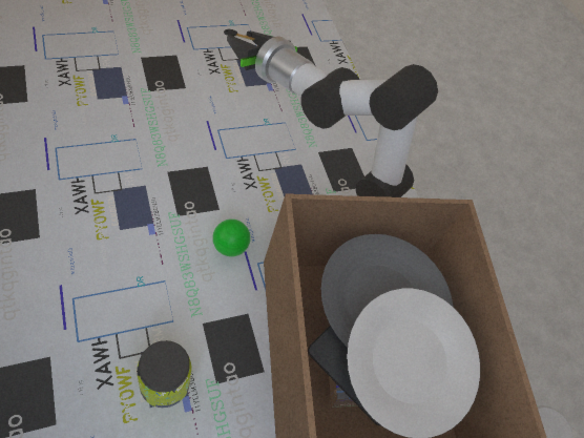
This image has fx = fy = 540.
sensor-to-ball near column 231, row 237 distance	91.7 cm
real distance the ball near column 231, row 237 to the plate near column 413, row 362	35.9 cm
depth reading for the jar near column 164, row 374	74.3 cm
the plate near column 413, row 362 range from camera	74.8 cm
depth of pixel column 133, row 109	110.1 cm
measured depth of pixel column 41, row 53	113.4 cm
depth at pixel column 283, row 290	79.1 cm
